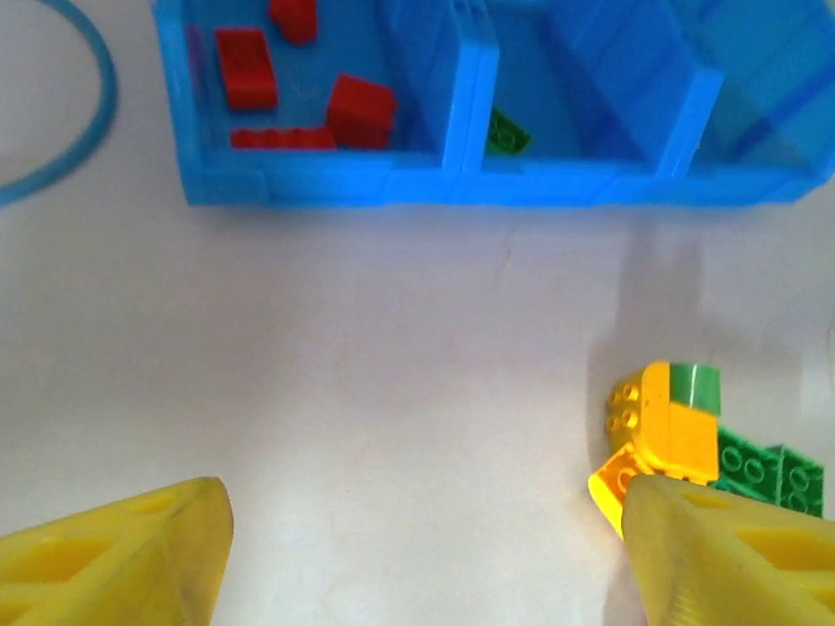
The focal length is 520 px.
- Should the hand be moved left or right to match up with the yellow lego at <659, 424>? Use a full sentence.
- With the gripper as reference, the yellow lego at <659, 424> sits to the right.
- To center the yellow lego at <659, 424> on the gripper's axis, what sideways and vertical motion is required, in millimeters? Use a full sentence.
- To line the gripper up with the yellow lego at <659, 424> in its own frame, it should move 136 mm to the right and 113 mm down.
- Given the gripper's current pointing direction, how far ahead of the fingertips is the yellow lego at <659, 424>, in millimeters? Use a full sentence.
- Counting only the direction the gripper points, the yellow lego at <659, 424> is ahead of the jaw tips by 168 mm.
